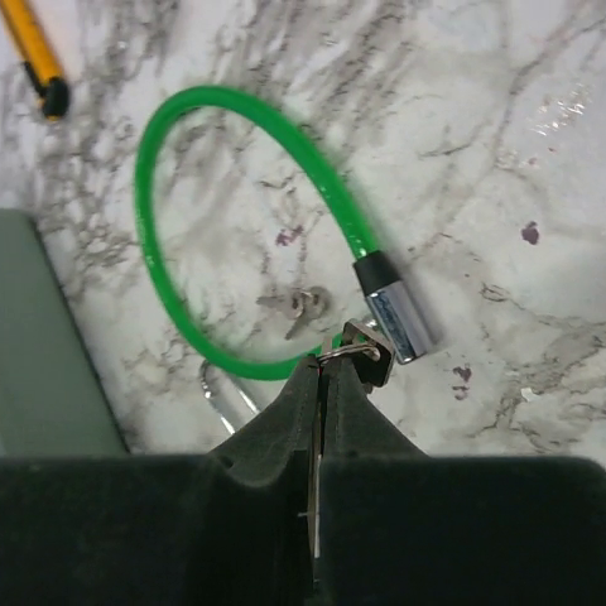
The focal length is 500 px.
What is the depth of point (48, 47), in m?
0.41
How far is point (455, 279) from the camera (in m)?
0.24
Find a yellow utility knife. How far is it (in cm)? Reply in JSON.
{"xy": [42, 68], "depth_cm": 40.2}
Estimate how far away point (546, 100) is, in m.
0.20
